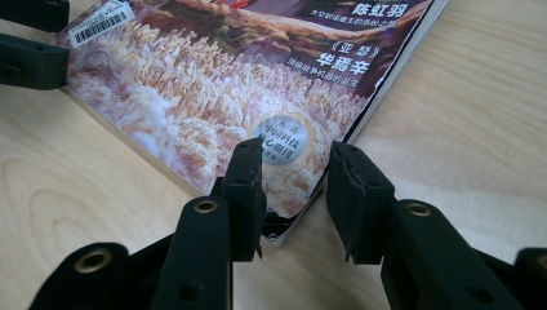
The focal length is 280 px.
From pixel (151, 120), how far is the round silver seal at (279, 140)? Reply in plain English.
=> They're about 2.7 inches apart.
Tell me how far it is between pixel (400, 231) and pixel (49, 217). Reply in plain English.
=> I get 5.7 inches.
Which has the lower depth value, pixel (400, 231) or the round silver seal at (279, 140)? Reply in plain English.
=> Pixel (400, 231) sits closer.
